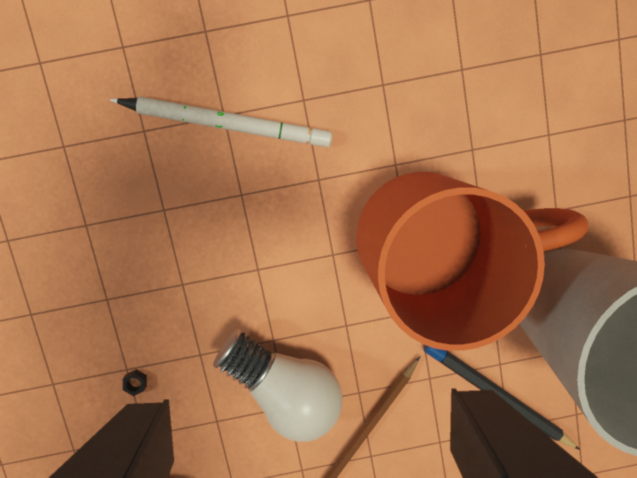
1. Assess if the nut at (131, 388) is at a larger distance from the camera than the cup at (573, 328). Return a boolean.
true
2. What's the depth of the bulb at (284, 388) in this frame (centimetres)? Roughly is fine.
31
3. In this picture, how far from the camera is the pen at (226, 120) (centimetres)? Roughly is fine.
30
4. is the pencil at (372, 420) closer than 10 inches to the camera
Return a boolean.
false
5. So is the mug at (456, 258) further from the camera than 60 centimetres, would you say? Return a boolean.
false
